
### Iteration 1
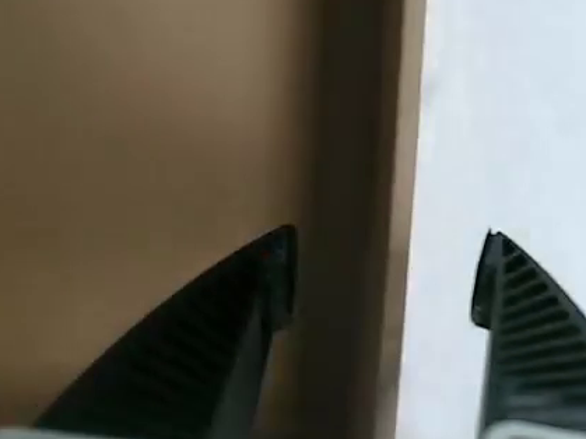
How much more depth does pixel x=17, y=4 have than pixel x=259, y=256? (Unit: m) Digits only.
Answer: 0.059
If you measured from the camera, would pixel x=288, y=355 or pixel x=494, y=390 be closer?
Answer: pixel x=494, y=390
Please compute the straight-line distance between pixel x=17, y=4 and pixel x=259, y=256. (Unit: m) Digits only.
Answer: 0.117
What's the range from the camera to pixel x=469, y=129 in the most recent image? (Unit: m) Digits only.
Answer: 0.188

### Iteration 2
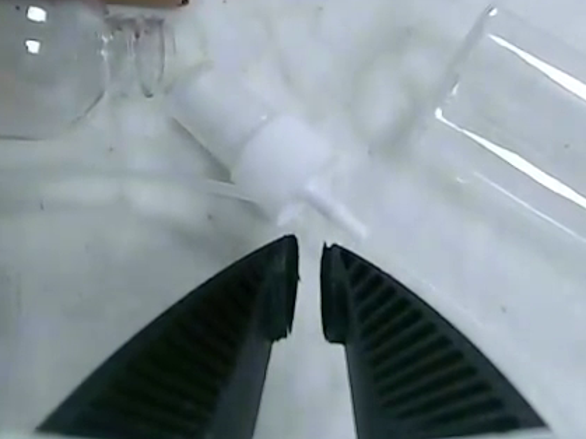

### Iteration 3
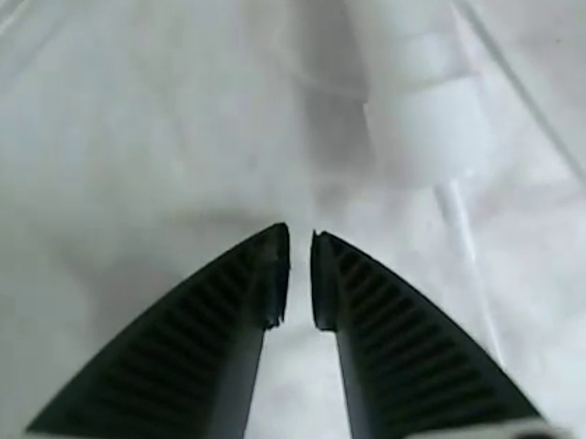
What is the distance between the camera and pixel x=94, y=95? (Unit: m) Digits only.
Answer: 0.131
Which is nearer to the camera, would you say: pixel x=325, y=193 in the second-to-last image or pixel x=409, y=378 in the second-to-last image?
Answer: pixel x=409, y=378 in the second-to-last image
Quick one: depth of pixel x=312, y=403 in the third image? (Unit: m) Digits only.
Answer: 0.144
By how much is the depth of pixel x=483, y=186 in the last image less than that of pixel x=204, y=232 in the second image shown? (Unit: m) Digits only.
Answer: 0.039
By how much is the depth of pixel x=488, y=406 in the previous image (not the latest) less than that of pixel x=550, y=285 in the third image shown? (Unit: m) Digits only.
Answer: 0.049
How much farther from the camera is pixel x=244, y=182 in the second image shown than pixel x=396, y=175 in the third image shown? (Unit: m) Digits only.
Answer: 0.042
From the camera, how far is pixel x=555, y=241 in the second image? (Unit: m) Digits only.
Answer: 0.179
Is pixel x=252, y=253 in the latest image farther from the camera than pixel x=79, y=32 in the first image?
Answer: no
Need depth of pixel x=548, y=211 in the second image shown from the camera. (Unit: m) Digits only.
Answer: 0.181
